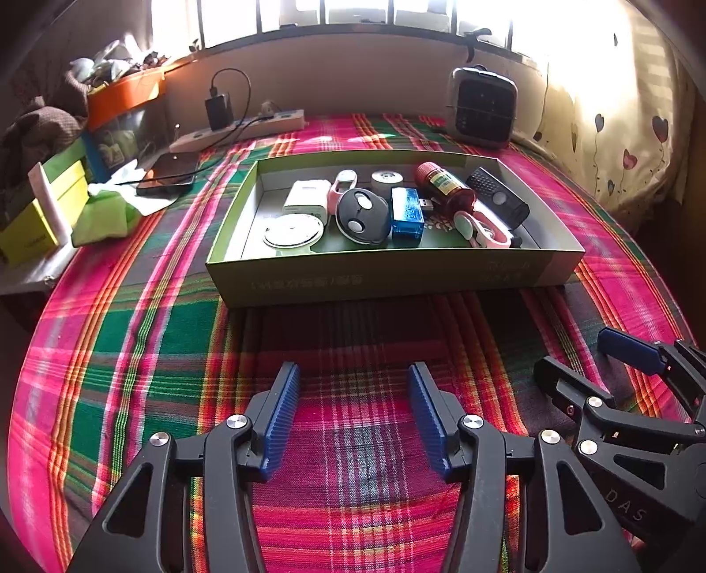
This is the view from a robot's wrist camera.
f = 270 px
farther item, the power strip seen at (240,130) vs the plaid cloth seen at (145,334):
power strip
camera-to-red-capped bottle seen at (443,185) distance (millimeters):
191
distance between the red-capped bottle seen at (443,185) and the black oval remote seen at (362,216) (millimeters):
74
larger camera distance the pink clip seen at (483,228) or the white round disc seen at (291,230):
pink clip
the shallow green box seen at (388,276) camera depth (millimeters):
140
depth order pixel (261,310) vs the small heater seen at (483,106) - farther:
small heater seen at (483,106)
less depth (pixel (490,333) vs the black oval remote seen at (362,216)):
pixel (490,333)
